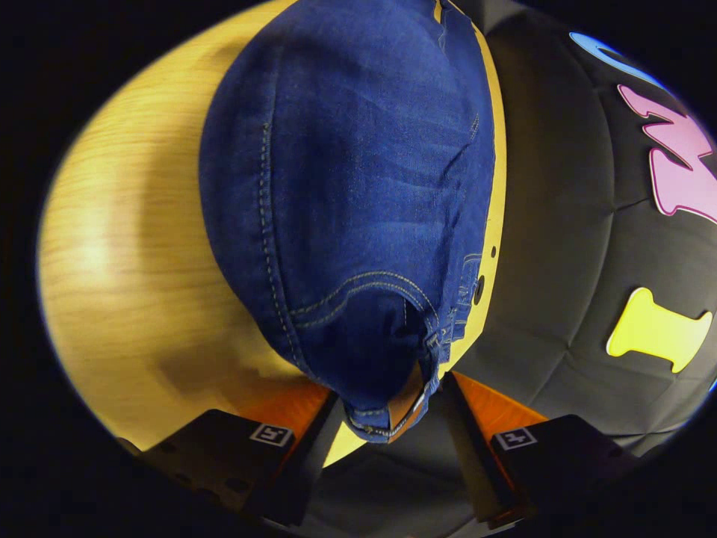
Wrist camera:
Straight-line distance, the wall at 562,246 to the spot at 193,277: 51.0 cm.
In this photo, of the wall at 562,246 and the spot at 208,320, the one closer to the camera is the spot at 208,320.
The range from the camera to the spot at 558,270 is 33.9 cm.
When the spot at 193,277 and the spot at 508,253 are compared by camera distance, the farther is the spot at 508,253.
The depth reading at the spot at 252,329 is 8.8 cm.
